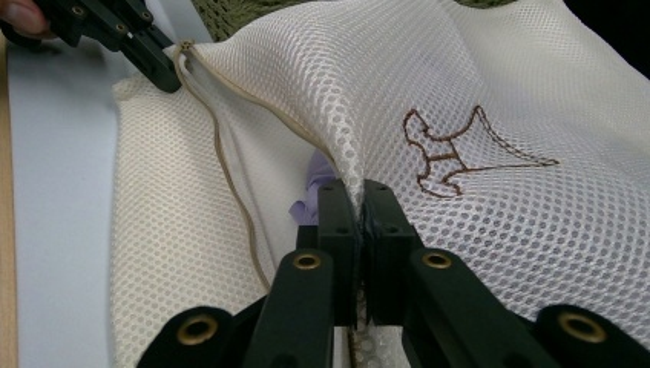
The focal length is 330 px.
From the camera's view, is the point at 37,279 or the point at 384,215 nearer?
the point at 384,215

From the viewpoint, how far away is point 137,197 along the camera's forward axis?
0.20 metres

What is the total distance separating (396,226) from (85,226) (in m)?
0.19

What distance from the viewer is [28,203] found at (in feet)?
0.64

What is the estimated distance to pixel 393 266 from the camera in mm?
77

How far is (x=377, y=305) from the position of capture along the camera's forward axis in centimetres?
7.9

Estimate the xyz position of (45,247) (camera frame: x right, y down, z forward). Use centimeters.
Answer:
(-15.1, 3.5, 17.9)

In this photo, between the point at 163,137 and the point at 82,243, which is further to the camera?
the point at 163,137

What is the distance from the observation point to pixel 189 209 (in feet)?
0.66

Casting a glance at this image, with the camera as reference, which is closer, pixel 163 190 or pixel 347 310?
pixel 347 310

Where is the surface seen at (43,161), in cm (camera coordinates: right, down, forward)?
(-18.1, -1.4, 21.3)

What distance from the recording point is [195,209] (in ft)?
0.66

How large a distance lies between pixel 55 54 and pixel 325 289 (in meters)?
0.34

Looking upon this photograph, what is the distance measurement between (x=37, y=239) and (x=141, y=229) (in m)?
0.05

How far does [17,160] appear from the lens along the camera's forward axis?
0.21 meters

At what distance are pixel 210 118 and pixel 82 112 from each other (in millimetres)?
99

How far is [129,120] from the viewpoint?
237mm
